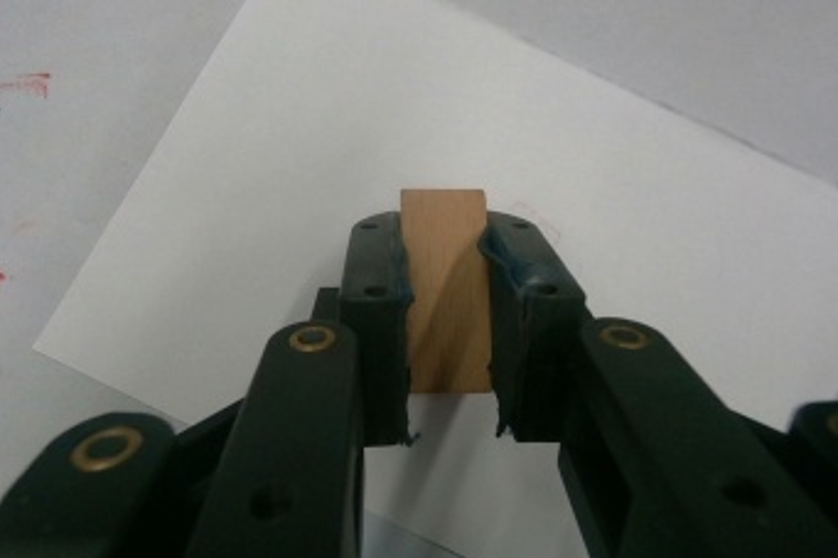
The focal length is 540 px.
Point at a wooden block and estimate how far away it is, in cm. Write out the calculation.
Pixel: (443, 215)
Edge pixels: (442, 191), (450, 392)
Apparent span = √((450 - 442)² + (392 - 191)²) = 201 px
Physical span ≈ 3.9 cm
Distance = focal length · physical span / apparent span = 540 · 3.9 / 201 = 10.5 cm
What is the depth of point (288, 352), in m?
0.07
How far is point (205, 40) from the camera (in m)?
0.12
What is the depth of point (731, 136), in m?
0.12
